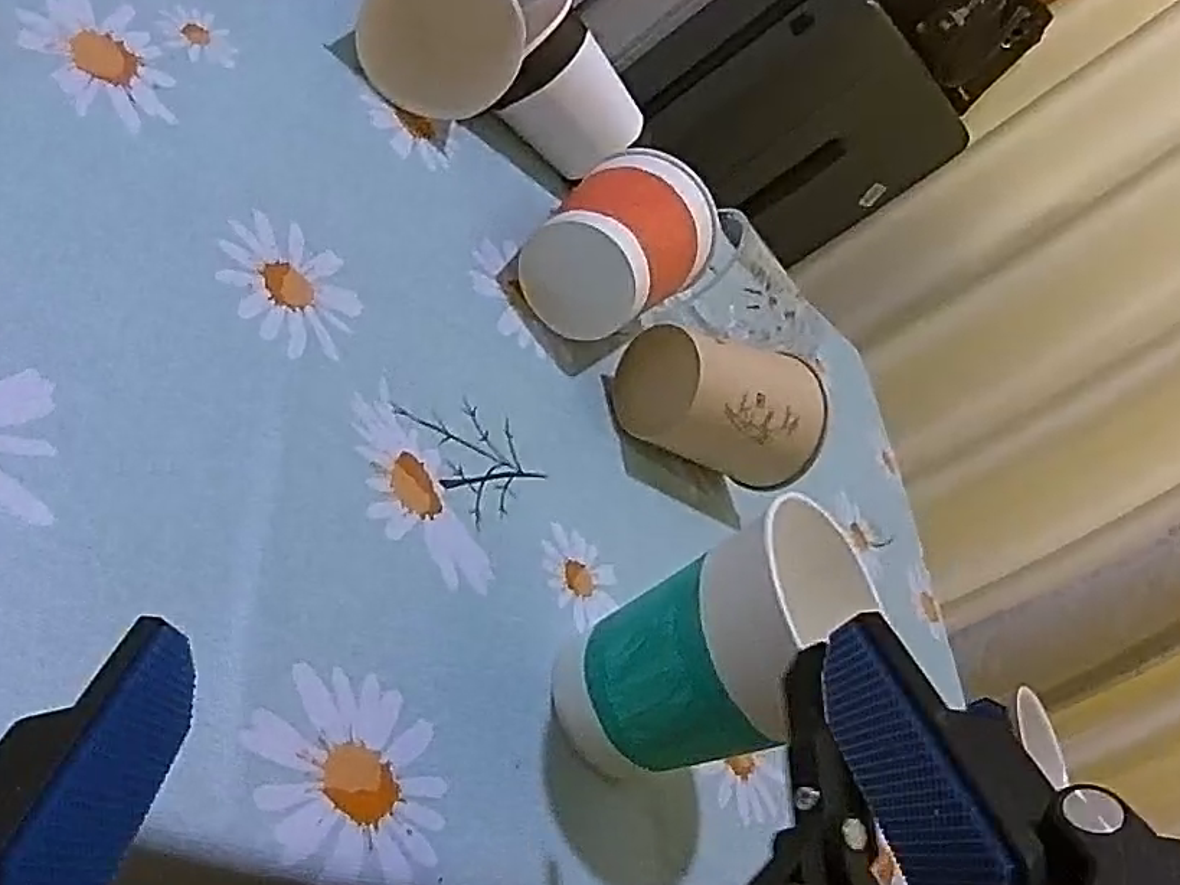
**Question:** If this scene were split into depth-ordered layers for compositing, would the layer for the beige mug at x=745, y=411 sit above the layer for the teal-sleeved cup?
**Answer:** no

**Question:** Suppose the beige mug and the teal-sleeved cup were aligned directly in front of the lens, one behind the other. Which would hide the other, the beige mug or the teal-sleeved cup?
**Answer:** the teal-sleeved cup

